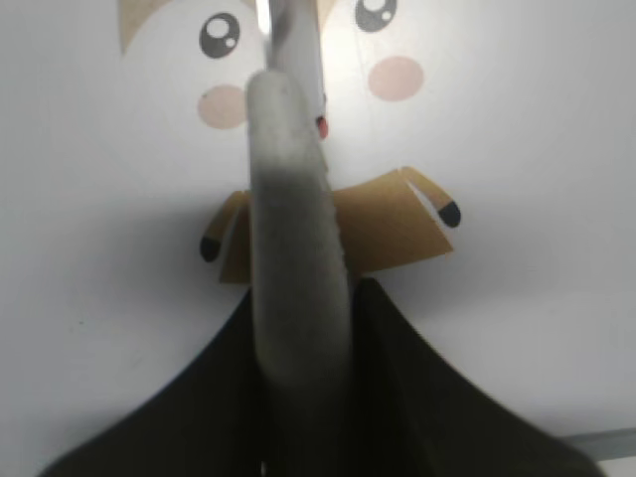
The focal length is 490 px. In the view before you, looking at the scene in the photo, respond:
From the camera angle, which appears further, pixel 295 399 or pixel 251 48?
pixel 251 48

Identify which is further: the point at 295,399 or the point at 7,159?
the point at 7,159

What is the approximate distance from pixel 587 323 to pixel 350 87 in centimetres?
8.2

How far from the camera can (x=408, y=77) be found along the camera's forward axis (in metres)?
0.11

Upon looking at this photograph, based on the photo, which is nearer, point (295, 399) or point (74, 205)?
point (295, 399)

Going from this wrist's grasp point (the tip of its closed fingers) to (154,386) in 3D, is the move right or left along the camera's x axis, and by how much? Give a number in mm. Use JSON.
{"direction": "left", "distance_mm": 44}

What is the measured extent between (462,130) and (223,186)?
59 millimetres

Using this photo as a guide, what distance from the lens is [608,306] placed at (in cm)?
12.1

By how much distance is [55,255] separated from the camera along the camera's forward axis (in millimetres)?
130

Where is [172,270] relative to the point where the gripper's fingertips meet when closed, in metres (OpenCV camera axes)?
(-0.037, -0.012, 0.006)

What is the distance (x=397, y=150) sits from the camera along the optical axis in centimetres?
11.7

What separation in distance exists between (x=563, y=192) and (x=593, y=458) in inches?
2.85

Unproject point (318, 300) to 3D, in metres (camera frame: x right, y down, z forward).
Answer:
(0.000, 0.014, 0.087)

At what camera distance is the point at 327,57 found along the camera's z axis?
0.374 ft

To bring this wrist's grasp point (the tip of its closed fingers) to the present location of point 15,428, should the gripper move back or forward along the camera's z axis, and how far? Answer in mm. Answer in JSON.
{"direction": "forward", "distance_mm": 21}

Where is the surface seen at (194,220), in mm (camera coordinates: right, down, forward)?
(-32, 0, 124)

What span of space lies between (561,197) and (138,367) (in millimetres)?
117

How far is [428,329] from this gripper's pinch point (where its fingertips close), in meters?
0.03

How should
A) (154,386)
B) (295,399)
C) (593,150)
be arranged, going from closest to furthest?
(295,399), (593,150), (154,386)

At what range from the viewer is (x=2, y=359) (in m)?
0.14

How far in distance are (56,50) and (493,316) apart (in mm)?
126

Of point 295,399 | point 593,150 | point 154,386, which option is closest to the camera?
point 295,399

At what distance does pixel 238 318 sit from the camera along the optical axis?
9.8 centimetres

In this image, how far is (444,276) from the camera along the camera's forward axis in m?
0.12

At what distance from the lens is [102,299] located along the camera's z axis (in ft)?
0.43

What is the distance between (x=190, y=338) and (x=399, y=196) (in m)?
0.07

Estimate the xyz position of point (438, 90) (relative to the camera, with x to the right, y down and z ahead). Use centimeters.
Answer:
(2.7, -3.0, 11.3)
